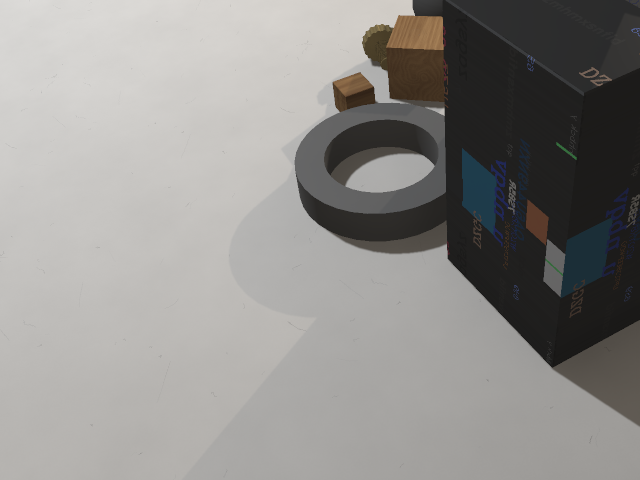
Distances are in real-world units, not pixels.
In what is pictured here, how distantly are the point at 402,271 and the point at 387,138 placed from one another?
0.123 m

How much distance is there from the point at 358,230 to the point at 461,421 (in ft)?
0.486

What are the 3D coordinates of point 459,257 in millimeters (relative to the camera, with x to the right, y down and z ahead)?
(83, 10, 510)

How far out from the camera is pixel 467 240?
491 millimetres

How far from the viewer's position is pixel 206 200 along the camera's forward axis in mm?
594

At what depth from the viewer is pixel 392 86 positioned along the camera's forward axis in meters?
0.646

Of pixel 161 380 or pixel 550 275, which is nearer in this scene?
pixel 550 275

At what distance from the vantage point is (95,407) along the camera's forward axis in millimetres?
479

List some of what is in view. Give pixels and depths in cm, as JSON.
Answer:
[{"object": "block", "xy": [353, 92], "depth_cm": 62.6}, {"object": "cube", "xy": [416, 59], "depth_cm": 62.4}]

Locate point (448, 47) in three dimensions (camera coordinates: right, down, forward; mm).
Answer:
(63, -94, 419)

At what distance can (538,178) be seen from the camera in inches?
15.53

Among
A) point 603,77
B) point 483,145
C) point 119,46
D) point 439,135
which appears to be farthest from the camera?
point 119,46

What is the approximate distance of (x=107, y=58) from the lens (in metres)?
0.745

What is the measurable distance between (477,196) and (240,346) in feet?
0.525

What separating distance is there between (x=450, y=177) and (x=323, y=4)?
0.347m

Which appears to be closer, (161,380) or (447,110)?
(447,110)

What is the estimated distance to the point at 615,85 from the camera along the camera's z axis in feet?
1.131

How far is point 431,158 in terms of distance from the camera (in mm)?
593
